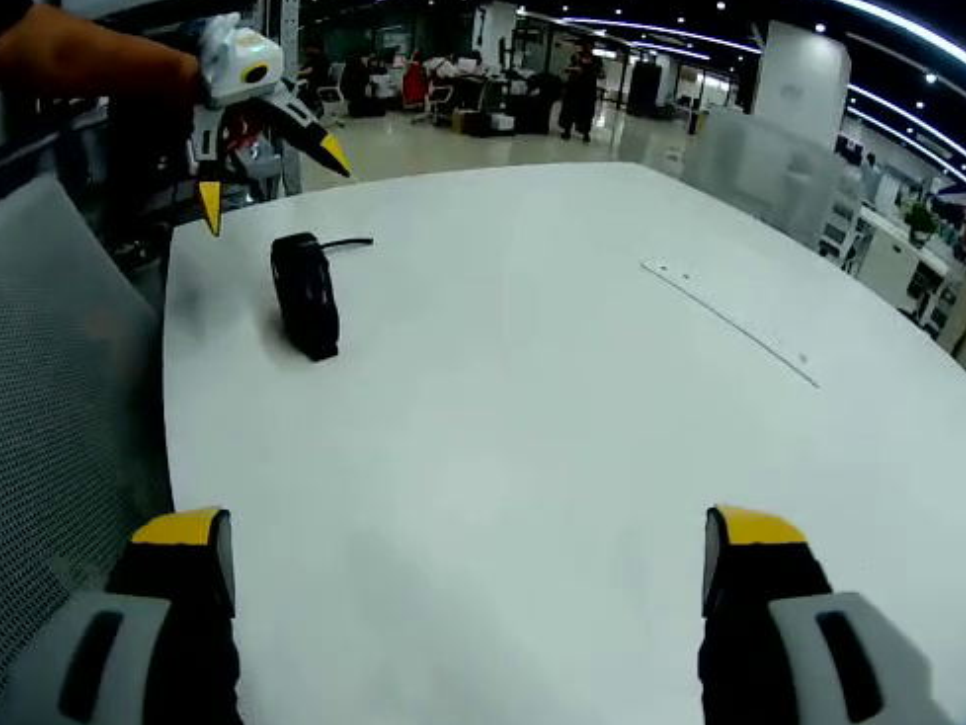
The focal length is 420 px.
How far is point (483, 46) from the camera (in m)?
5.255
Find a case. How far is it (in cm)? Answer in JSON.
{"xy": [305, 295], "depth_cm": 32.1}
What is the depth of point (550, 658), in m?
0.163
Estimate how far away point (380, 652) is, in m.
0.160
